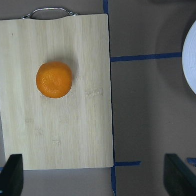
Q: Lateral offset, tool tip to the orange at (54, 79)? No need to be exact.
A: Roughly 0.05 m to the left.
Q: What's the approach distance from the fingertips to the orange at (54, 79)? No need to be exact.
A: About 0.27 m, forward only.
